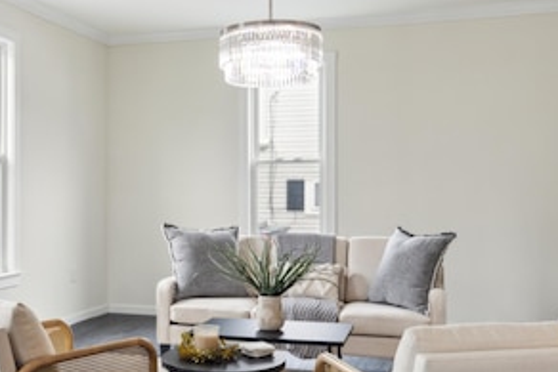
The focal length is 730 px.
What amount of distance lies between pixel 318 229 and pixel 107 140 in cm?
224

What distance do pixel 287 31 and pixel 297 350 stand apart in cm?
219

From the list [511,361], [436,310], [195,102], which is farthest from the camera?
[195,102]

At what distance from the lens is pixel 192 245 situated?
5.19 metres

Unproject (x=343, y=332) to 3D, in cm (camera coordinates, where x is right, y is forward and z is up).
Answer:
(31, 364, -73)

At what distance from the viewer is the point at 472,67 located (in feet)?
20.7

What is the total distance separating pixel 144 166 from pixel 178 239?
6.22 ft

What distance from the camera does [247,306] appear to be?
4891 millimetres

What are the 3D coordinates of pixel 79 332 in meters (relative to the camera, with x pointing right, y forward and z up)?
(-1.67, 5.87, -1.23)

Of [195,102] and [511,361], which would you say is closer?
[511,361]

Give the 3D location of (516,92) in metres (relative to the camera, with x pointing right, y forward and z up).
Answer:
(1.91, 6.25, 0.76)

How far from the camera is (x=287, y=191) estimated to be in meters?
6.69

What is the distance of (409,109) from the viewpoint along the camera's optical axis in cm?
641

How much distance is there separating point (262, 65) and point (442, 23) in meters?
2.87

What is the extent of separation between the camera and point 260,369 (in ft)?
8.83

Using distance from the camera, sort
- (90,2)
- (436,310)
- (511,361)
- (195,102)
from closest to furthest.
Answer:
(511,361) → (436,310) → (90,2) → (195,102)

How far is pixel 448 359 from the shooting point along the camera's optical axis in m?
2.15

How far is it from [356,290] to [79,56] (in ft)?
10.8

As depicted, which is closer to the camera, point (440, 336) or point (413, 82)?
point (440, 336)

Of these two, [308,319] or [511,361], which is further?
[308,319]

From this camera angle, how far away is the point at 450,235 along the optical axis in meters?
4.99

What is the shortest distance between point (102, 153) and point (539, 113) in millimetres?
3876

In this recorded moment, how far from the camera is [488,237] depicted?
247 inches
